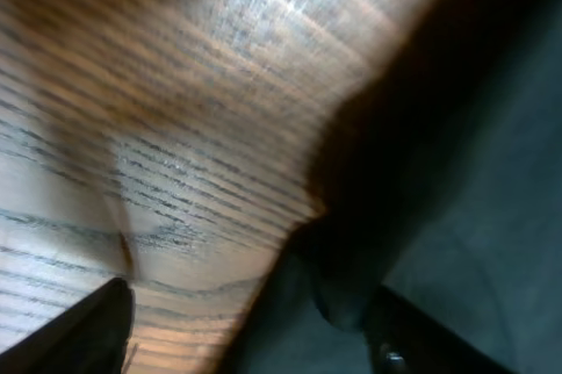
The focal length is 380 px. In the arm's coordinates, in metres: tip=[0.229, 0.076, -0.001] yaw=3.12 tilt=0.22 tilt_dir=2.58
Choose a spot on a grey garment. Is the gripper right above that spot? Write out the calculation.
Grey garment: pixel (508, 270)
Going straight down, the gripper lands at: (240, 262)
Offset right in the image ≈ 0.092 m
Offset up in the image ≈ -0.017 m
Image right, in the arm's axes = (cos(yaw), sin(yaw)) = (cos(3.12), sin(3.12)) = (-1.000, 0.022)
Image up, in the arm's axes = (-sin(yaw), cos(yaw)) = (-0.022, -1.000)
Move = offset right × image right + offset up × image up = 0.092 × (-1.000, 0.022) + (-0.017) × (-0.022, -1.000) = (-0.092, 0.019) m
Goal = tip + move = (0.229, 0.076) + (-0.092, 0.019) = (0.137, 0.095) m
Distance to move = √((-0.092)² + 0.019²) = 0.094 m
Lined up (within 0.02 m)? 0.094 ≥ 0.02, so no
